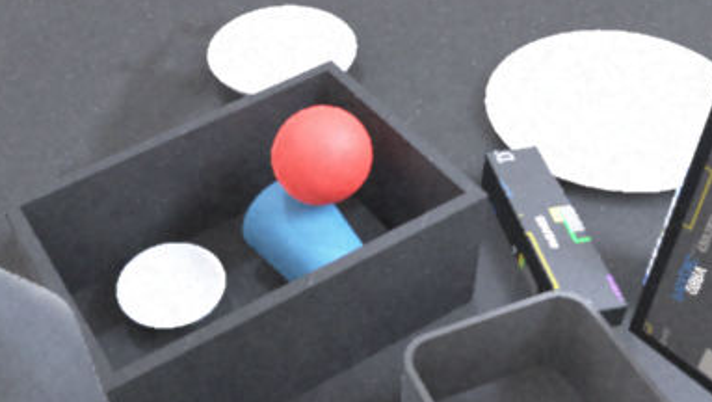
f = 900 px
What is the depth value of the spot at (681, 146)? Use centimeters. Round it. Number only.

86

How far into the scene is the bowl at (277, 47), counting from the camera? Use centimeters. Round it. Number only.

98

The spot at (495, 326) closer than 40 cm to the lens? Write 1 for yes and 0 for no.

0

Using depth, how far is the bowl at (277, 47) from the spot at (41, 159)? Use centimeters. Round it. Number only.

28

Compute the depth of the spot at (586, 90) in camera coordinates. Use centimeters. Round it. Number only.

92

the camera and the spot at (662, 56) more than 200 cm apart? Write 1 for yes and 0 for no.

0

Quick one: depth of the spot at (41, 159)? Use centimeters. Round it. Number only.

86

